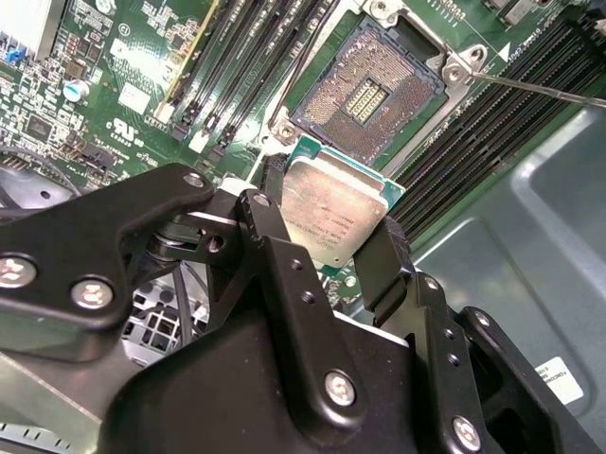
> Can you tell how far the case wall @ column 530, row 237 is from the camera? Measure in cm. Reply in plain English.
Measured from the camera, the case wall @ column 530, row 237 is 17.8 centimetres away.
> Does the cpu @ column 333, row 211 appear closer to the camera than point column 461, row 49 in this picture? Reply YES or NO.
YES
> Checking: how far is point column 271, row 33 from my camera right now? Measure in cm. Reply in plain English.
In this image, the depth of point column 271, row 33 is roughly 16.9 centimetres.
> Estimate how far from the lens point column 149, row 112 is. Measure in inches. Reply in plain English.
From where the picture was taken, point column 149, row 112 is about 7.6 inches away.
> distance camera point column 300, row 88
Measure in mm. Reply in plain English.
Along the camera's viewing axis, point column 300, row 88 is 183 millimetres out.
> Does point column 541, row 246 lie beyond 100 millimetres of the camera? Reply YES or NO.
YES
